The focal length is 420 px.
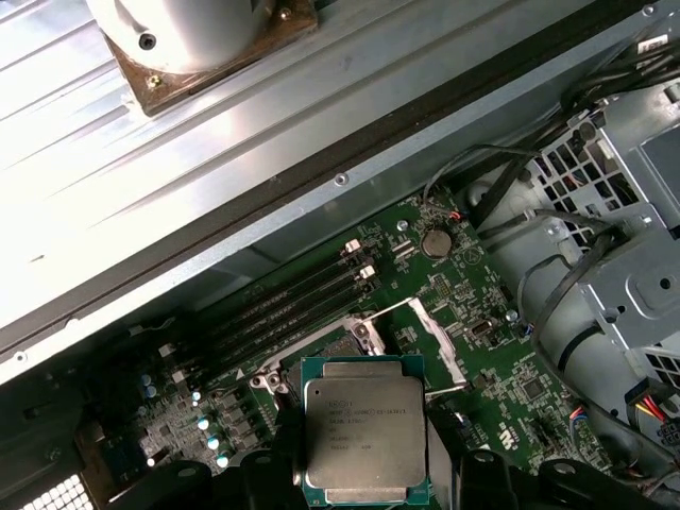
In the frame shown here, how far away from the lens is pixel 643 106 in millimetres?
229

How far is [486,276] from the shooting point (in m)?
0.303

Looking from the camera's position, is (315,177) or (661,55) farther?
(661,55)

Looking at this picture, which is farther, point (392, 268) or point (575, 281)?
point (392, 268)

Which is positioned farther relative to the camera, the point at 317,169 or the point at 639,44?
the point at 639,44

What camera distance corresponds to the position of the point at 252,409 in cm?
29.8

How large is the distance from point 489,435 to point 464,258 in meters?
0.125

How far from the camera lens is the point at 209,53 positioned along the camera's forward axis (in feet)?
1.028

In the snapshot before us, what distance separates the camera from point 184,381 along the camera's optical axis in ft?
0.932

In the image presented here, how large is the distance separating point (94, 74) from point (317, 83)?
0.593 feet

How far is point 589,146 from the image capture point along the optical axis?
0.804 feet

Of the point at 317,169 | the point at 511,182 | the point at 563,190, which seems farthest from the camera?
the point at 511,182

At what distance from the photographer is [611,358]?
0.302m

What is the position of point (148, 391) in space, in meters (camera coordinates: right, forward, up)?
(-0.135, 0.293, -0.092)

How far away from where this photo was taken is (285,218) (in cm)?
16.1

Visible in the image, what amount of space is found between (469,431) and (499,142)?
0.207 m

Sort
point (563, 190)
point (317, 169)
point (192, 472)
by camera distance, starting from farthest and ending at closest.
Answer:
point (563, 190) → point (317, 169) → point (192, 472)

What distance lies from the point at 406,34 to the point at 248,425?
32.1 centimetres

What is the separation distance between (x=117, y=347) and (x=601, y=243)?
296 mm

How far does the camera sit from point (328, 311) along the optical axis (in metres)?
0.302

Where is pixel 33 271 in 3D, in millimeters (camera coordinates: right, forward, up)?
(-240, 325, -8)

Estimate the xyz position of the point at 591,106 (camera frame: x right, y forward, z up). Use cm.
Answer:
(14.4, 23.8, 8.8)

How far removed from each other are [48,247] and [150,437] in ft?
0.552
